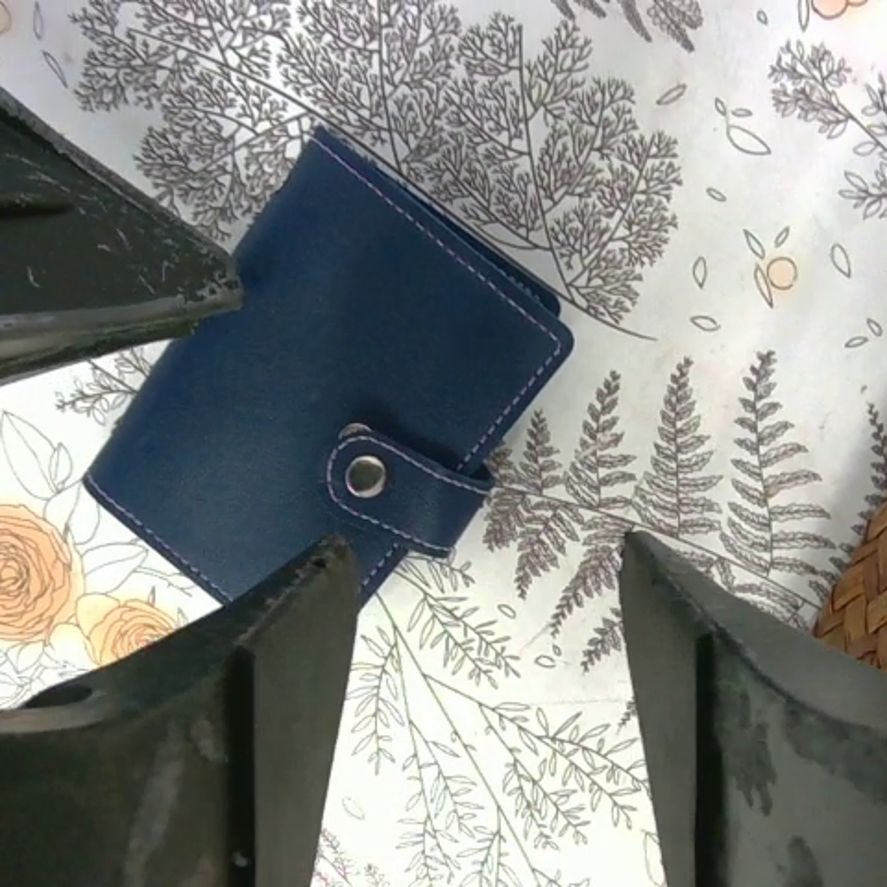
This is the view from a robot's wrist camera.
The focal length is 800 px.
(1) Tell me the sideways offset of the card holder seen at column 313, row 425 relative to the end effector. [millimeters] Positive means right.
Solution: -40
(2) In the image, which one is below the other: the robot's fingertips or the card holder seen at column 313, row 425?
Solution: the robot's fingertips
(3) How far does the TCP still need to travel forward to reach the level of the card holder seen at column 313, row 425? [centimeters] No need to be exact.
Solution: 4
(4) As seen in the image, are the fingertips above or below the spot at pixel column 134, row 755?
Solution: above
